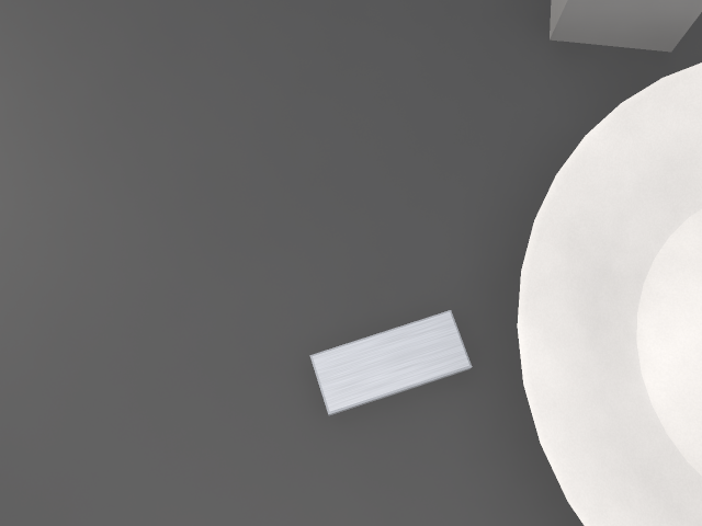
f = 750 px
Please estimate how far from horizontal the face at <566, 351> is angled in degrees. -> 27°.
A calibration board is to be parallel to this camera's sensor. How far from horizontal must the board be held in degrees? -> 16°.
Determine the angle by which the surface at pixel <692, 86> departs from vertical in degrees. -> 63°.
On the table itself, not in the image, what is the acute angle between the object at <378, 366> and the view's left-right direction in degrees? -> 18°.
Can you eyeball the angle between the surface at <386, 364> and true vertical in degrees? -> 90°.
